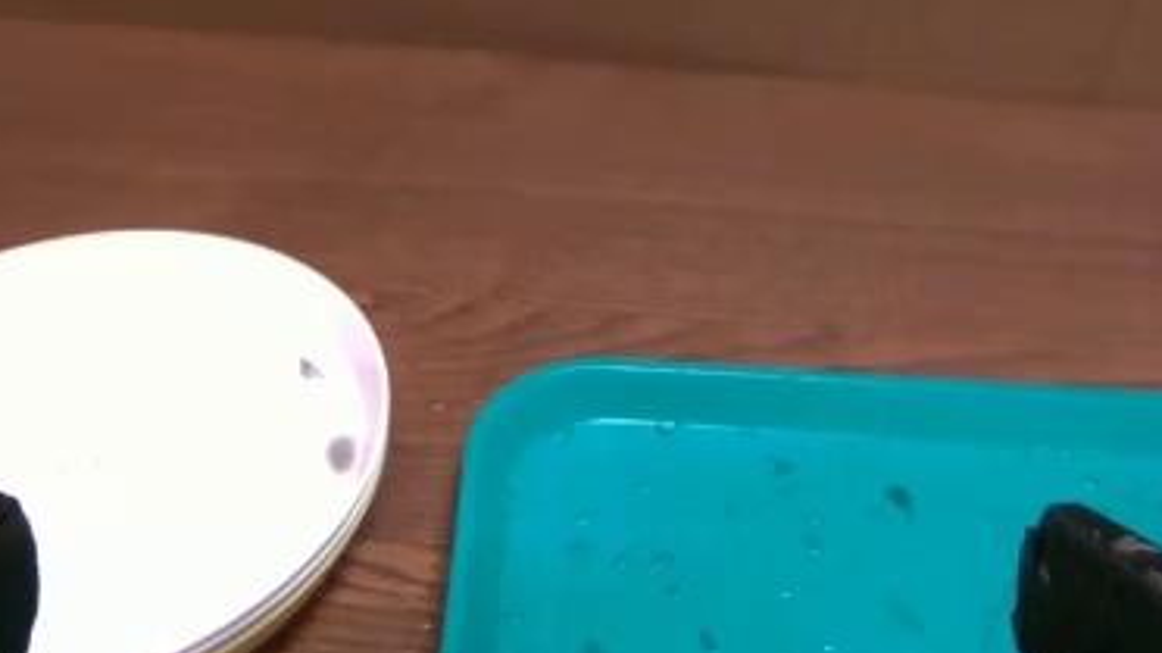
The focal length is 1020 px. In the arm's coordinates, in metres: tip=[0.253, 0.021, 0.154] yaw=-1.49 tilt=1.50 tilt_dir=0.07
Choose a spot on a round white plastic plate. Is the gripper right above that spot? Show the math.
Round white plastic plate: at (126, 376)
Where the gripper would land: below the image
Error right in the image: about -0.128 m
Error up in the image: about 0.205 m
Image right, in the arm's axes = (cos(yaw), sin(yaw)) = (cos(-1.49), sin(-1.49)) = (0.081, -0.997)
Image up, in the arm's axes = (-sin(yaw), cos(yaw)) = (0.997, 0.081)
Move = error right * image right + error up * image up = -0.128 * (0.081, -0.997) + 0.205 * (0.997, 0.081) = (0.194, 0.144) m
Goal = tip + move = (0.253, 0.021) + (0.194, 0.144) = (0.447, 0.165) m
Length of the move = sqrt(0.194^2 + 0.144^2) = 0.242 m
Lined up (within 0.02 m)? 0.242 >= 0.02, so no
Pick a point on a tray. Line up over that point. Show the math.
Tray: at (744, 529)
Where the gripper would land: below the image
Error right in the image: about 0.077 m
Error up in the image: about 0.148 m
Image right, in the arm's axes = (cos(yaw), sin(yaw)) = (cos(-1.49), sin(-1.49)) = (0.081, -0.997)
Image up, in the arm's axes = (-sin(yaw), cos(yaw)) = (0.997, 0.081)
Move = error right * image right + error up * image up = 0.077 * (0.081, -0.997) + 0.148 * (0.997, 0.081) = (0.154, -0.065) m
Goal = tip + move = (0.253, 0.021) + (0.154, -0.065) = (0.407, -0.044) m
Length of the move = sqrt(0.154^2 + (-0.065)^2) = 0.167 m
Lined up before the move (within 0.02 m)? 0.167 >= 0.02, so no
